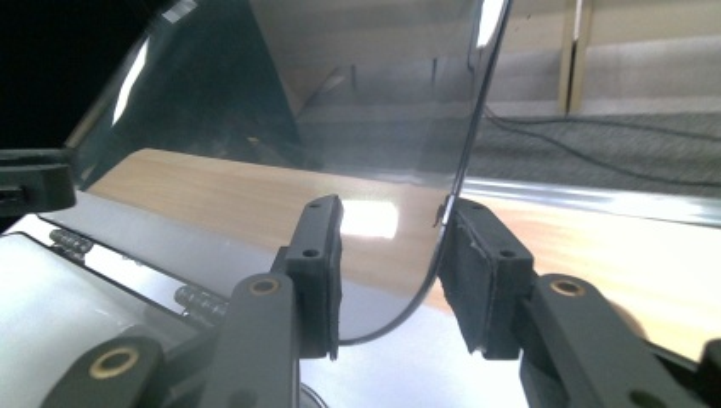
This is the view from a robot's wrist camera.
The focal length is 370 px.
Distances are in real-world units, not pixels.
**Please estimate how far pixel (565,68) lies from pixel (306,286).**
approximately 52.7 inches

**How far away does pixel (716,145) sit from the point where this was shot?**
approximately 40.0 inches

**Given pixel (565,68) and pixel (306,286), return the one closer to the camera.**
pixel (306,286)

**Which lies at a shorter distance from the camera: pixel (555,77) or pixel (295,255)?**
pixel (295,255)

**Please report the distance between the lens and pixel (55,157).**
approximately 8.4 inches

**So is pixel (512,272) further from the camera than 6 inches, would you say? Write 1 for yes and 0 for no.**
0

